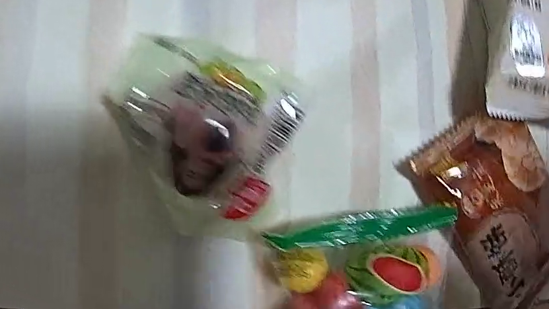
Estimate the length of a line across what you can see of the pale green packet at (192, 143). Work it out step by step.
Actual span ≈ 5.4 cm
Edges: (171, 216), (221, 48)
Span in pixels = √((221 − 171)² + (216 − 48)²) = 175 px
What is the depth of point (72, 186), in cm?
12.0
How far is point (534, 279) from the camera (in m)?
0.124
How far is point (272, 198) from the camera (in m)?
0.125
